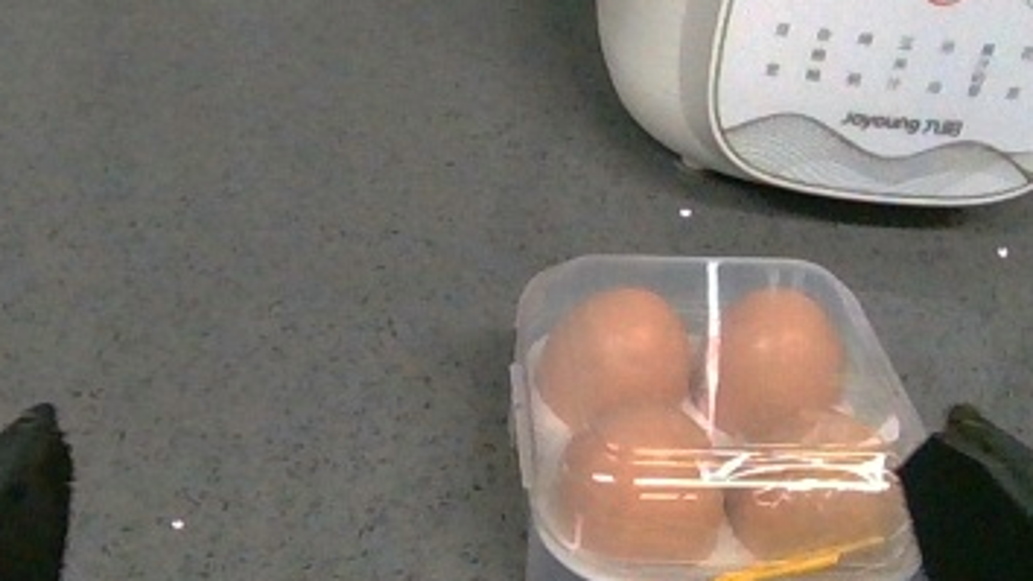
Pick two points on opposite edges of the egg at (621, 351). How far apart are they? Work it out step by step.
Real size ≈ 4.3 cm
Edges: (537, 371), (688, 336)
Size in pixels = √((688 - 537)² + (371 - 336)²) = 155 px
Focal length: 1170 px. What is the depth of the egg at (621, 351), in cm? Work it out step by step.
Depth = focal length · real size / size in pixels = 1170 · 4.3 / 155 = 32.5 cm
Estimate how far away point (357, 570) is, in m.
0.311
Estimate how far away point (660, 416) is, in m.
0.286
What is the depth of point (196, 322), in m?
0.399
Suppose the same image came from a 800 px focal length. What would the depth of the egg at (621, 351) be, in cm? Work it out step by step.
Depth = focal length · real size / size in pixels = 800 · 4.3 / 155 = 22.2 cm
